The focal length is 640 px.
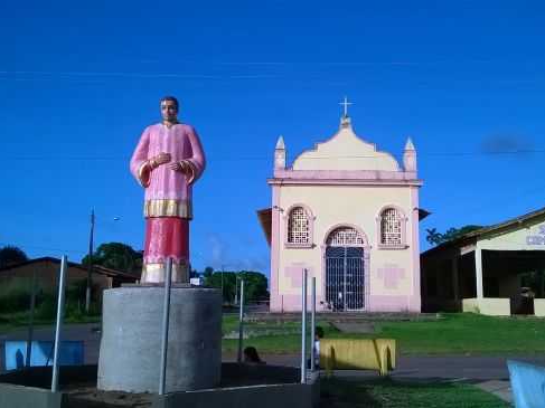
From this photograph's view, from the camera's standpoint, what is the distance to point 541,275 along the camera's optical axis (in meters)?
54.5

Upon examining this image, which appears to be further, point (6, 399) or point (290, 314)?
point (290, 314)

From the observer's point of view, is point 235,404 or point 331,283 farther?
point 331,283

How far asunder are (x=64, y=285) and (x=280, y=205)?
23704mm

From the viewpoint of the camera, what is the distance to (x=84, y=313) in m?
45.6

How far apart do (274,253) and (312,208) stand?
272cm

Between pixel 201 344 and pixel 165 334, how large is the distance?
1.59 meters

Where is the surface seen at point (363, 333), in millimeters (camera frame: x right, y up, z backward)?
(3270, -4684, -22775)

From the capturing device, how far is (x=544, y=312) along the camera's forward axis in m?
28.8

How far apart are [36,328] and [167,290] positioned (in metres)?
31.0

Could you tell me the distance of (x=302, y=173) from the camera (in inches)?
1164

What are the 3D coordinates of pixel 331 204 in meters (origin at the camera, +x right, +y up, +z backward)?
(2.75, 0.00, -29.30)

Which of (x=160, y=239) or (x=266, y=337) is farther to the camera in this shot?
(x=266, y=337)

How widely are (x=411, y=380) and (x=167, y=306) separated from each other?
7687mm

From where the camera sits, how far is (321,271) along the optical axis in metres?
28.7

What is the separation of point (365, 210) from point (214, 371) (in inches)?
878

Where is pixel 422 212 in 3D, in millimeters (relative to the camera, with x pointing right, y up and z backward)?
(7257, -434, -30409)

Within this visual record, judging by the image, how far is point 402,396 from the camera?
945 centimetres

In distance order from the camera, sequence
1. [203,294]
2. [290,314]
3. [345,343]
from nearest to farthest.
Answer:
[203,294] → [345,343] → [290,314]

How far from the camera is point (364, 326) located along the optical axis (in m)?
24.4

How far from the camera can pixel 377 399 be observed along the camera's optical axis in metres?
9.00

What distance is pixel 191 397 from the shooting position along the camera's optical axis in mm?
5528

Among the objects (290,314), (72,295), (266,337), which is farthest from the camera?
(72,295)
